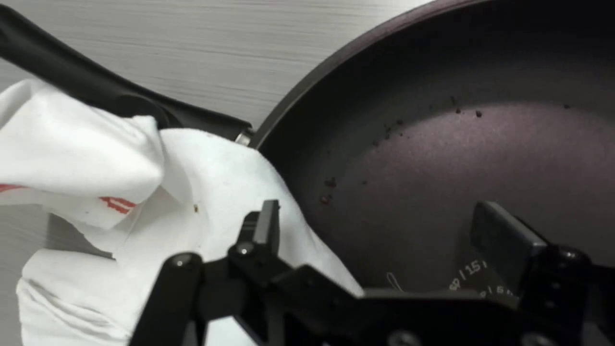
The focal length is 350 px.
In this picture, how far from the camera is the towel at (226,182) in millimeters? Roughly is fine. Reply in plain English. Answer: From where the picture was taken, the towel at (226,182) is about 179 mm away.
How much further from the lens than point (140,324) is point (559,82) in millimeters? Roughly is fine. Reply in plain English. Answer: Point (559,82) is more remote from the camera than point (140,324) by 102 mm.
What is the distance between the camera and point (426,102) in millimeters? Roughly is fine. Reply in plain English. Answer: The image puts point (426,102) at a depth of 207 mm.
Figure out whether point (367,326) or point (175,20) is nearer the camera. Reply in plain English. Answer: Point (175,20) and point (367,326) differ in depth, and the closer of them is point (367,326).
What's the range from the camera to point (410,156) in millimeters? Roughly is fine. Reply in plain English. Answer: From the viewpoint of this photo, point (410,156) is 213 mm away.
